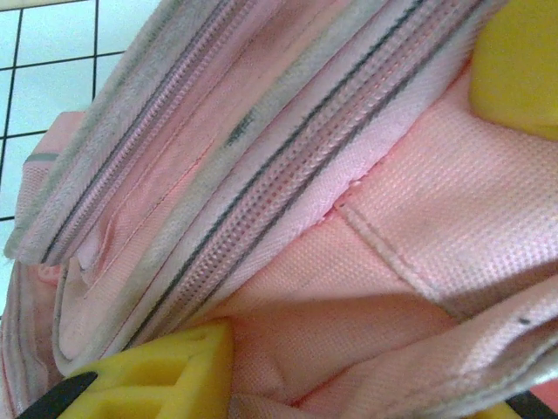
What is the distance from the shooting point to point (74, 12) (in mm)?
447

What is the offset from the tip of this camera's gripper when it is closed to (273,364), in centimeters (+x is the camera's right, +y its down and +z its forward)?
(-0.2, 0.1, -1.5)

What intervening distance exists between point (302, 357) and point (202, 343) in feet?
0.073

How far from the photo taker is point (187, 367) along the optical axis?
6.6 cm

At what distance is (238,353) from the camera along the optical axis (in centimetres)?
8.3

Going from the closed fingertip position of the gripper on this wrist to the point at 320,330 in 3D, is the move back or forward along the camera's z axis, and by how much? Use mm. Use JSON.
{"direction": "back", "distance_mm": 20}

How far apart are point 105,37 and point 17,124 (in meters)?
0.149

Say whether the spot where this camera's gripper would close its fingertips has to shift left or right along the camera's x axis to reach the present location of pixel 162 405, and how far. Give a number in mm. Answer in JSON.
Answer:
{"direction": "left", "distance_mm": 21}

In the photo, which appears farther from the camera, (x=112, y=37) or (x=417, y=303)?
(x=112, y=37)

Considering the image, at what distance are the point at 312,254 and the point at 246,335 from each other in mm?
27

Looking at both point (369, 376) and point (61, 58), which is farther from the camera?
point (61, 58)

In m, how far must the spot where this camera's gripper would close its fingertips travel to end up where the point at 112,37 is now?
0.470

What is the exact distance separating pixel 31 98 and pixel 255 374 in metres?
0.467

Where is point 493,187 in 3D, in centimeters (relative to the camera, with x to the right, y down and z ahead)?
(3.7, -0.4, 5.9)

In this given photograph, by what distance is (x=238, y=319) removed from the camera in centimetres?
8.3

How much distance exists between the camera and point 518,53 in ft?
0.164

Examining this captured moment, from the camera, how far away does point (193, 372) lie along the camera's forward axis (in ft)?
0.213

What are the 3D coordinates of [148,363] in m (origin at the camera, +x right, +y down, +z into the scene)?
(-0.026, 0.031, 0.070)

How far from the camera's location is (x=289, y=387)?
7.6cm

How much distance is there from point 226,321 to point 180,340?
13 millimetres

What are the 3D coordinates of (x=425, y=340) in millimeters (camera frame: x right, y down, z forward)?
(26, 23, 60)

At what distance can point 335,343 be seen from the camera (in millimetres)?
71

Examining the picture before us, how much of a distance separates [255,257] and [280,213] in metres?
0.012

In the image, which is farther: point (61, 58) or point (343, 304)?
point (61, 58)

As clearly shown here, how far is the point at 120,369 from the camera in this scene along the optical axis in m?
0.065
